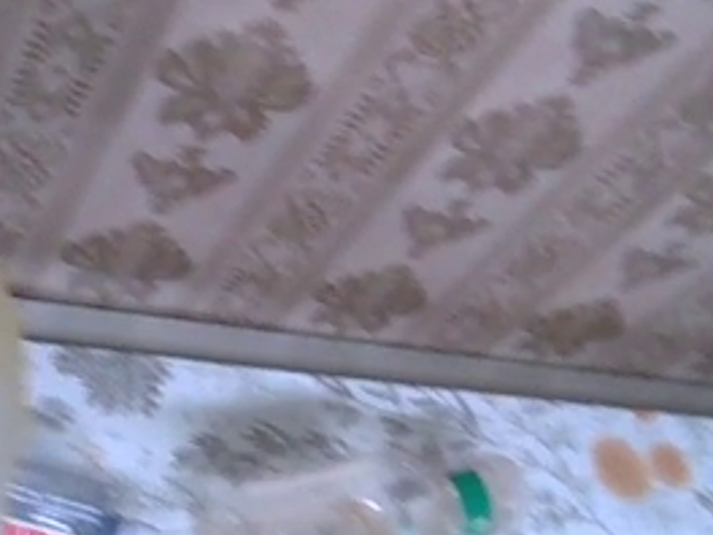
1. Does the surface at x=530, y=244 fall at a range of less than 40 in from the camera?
Yes.
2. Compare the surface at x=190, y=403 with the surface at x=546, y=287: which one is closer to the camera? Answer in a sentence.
The surface at x=190, y=403 and the surface at x=546, y=287 differ in depth, and the closer of them is the surface at x=190, y=403.
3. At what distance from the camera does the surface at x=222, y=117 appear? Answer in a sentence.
Relative to the camera, the surface at x=222, y=117 sits at a depth of 17.5 in.
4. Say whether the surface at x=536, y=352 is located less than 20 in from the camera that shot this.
No.
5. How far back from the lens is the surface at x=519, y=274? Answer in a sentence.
The estimated depth of the surface at x=519, y=274 from the camera is 23.5 in.
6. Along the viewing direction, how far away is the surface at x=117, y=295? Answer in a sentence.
The camera sees the surface at x=117, y=295 at a depth of 21.5 in.
